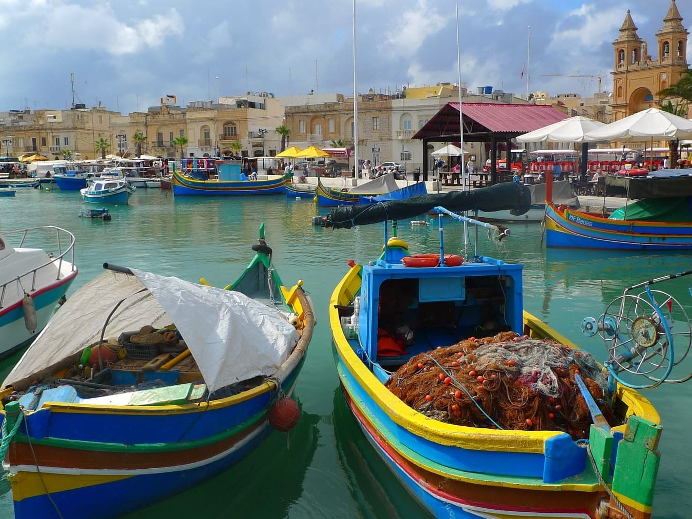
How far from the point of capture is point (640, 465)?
15.0 ft

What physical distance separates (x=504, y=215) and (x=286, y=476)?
21.5 m

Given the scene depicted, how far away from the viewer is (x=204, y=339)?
20.6 feet

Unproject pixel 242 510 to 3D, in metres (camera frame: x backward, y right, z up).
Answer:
(-6.55, -1.02, -2.46)

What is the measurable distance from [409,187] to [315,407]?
59.5ft

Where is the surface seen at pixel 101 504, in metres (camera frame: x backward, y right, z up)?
(-5.78, -2.12, -2.12)

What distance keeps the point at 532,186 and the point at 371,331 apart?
1762 cm

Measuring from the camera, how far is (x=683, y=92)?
3264 cm

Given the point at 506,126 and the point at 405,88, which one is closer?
the point at 506,126

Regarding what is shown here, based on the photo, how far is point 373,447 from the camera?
7.34 meters

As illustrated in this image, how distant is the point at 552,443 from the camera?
4.77 metres

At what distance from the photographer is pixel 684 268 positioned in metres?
17.6

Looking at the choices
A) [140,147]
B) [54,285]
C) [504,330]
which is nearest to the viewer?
[504,330]

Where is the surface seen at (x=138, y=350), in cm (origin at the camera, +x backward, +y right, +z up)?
(-771, -241, -105)

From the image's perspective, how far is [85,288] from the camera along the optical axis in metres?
7.75

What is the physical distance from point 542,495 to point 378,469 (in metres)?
2.56

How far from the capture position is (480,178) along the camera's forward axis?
102ft

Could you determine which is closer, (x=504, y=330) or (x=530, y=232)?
(x=504, y=330)

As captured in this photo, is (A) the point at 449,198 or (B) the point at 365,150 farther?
(B) the point at 365,150

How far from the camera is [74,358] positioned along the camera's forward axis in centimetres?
723

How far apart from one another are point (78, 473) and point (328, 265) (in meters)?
14.0

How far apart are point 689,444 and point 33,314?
9.19 metres

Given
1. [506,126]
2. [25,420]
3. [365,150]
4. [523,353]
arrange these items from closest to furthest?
[25,420]
[523,353]
[506,126]
[365,150]
